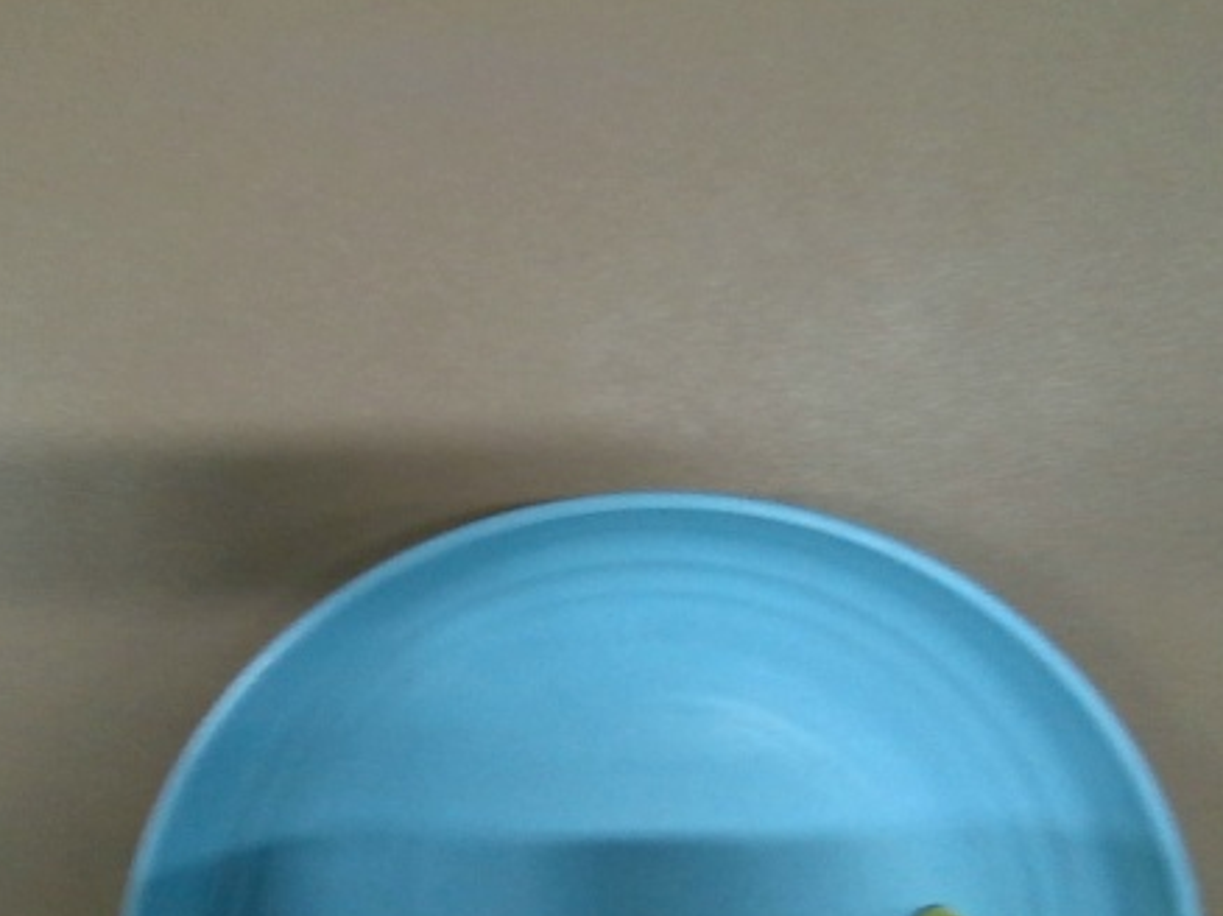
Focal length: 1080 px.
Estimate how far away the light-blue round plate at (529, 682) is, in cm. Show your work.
Physical size ≈ 18.9 cm
Edge pixels: (129, 879), (1193, 879)
Apparent size = 1193 − 129 = 1064 px
Depth = focal length × physical size / apparent size = 1080 × 18.9 / 1064 = 19.2 cm
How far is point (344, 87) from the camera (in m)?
0.201
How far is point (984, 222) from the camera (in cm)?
20.2
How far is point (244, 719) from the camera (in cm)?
19.1
